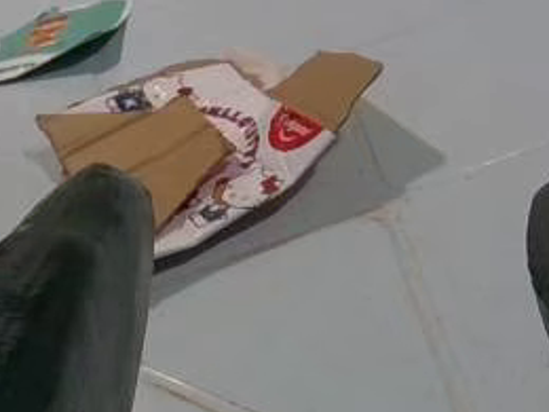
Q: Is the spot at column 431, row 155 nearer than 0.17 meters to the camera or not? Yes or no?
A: No
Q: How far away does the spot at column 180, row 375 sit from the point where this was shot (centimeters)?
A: Maybe 25.3 centimeters.
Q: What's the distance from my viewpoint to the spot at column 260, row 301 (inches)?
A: Its depth is about 10.6 inches.
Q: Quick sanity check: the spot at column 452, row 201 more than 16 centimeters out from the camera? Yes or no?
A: Yes
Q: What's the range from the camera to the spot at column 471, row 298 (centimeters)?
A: Estimated at 25.2 centimeters.
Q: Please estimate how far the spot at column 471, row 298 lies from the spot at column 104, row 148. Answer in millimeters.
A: I get 158 millimeters.
